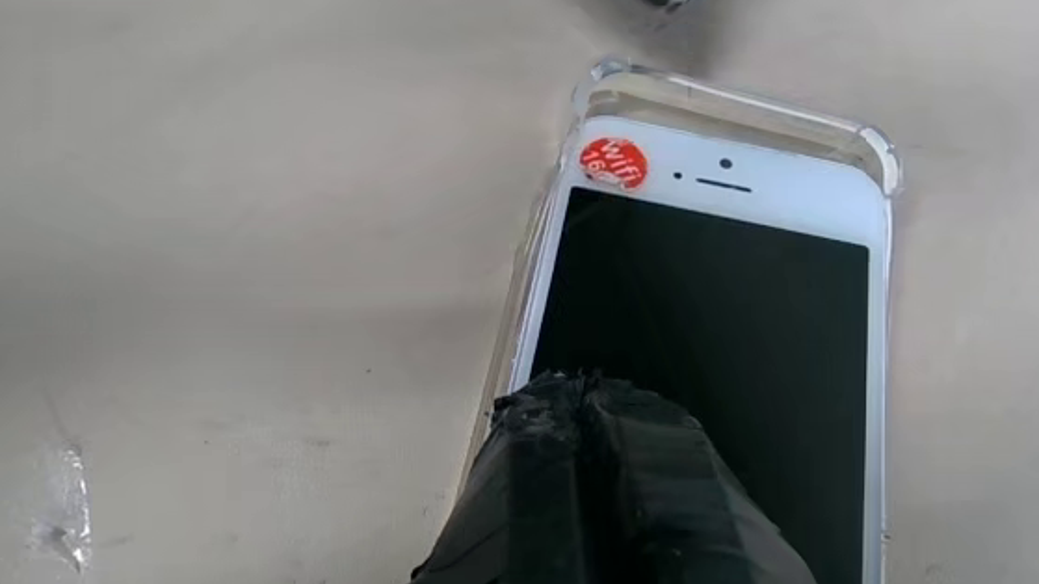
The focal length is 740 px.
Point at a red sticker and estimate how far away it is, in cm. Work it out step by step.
Position in the image: (612, 159)
Endpoints: (582, 150), (647, 170)
Span in the image = sqrt((647 - 582)**2 + (170 - 150)**2) = 68 px
Actual span ~ 1.1 cm
Depth = focal length * actual span / span in the image = 740 * 1.1 / 68 = 12.0 cm
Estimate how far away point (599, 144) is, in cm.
12.1
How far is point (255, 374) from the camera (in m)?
0.114
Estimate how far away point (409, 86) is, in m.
0.130
